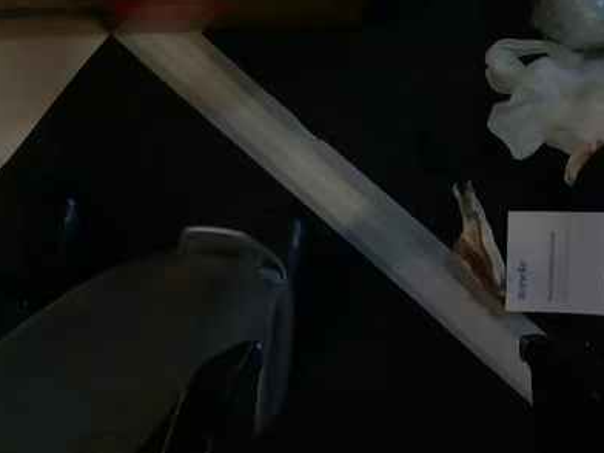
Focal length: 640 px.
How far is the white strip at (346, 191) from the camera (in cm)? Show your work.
Actual size ≈ 6.0 cm
Edge pixels: (322, 219), (361, 175)
Size in the image = sqrt((361 - 322)^2 + (219 - 175)^2) = 59 px
Depth = focal length * actual size / size in the image = 640 * 6.0 / 59 = 65.1 cm
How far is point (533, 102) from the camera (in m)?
0.592
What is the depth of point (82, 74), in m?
0.637
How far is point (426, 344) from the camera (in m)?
0.670
